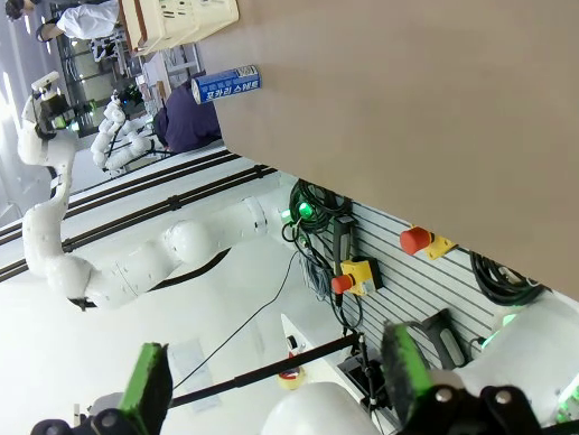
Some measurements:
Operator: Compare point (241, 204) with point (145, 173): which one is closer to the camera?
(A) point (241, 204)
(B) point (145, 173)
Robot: (A) point (241, 204)
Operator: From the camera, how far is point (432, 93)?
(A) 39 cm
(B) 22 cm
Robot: (A) 39 cm
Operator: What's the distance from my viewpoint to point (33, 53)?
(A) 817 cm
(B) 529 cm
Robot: (B) 529 cm
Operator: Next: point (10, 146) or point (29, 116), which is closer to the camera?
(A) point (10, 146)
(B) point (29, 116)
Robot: (B) point (29, 116)
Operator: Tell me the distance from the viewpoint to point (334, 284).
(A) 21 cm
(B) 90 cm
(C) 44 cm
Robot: (B) 90 cm
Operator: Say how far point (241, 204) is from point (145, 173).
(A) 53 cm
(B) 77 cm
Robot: (B) 77 cm
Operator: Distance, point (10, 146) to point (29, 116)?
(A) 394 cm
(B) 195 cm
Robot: (A) 394 cm
